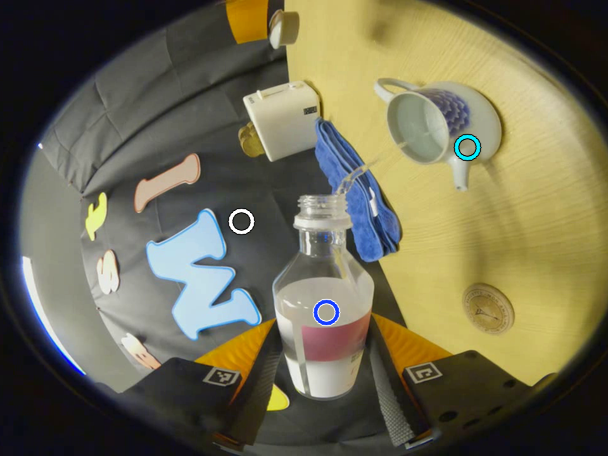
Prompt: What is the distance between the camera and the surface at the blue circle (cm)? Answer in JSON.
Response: {"estimate_cm": 9.2}

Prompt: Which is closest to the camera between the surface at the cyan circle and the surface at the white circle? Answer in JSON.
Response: {"estimate": "surface at the cyan circle"}

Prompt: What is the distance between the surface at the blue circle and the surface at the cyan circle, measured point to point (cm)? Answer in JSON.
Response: {"estimate_cm": 16.1}

